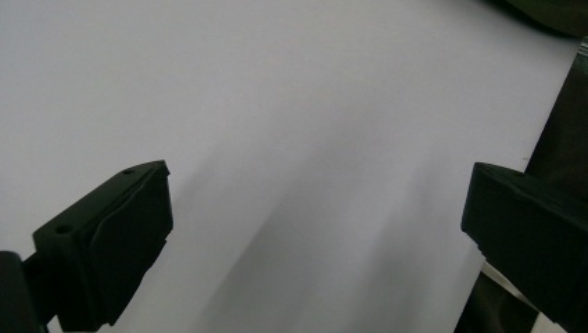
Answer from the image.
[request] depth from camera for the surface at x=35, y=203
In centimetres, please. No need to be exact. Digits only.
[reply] 15
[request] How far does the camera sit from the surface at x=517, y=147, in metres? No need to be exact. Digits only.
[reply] 0.15
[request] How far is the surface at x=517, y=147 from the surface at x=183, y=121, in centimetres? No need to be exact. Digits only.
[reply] 18
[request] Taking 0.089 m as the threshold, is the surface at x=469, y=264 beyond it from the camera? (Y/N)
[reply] Y
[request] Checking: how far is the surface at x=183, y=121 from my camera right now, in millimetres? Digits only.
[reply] 169
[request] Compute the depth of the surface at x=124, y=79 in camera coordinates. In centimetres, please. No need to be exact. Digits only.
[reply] 18
